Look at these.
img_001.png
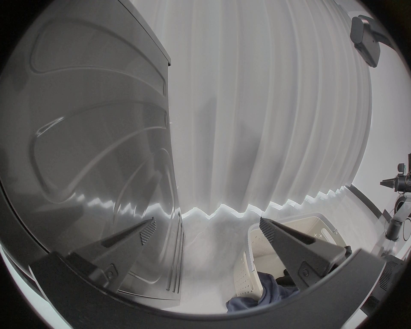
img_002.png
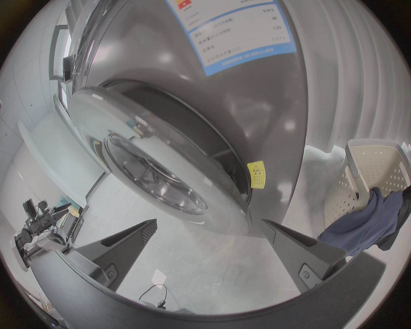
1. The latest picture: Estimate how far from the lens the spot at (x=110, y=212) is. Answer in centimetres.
89 centimeters
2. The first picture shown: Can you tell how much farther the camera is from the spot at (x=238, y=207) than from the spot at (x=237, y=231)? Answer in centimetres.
10 centimeters
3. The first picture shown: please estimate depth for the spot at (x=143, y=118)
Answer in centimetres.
16 centimeters
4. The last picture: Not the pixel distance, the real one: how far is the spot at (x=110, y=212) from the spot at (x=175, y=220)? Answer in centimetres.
82 centimeters
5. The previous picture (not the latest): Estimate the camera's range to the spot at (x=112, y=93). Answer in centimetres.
8 centimeters
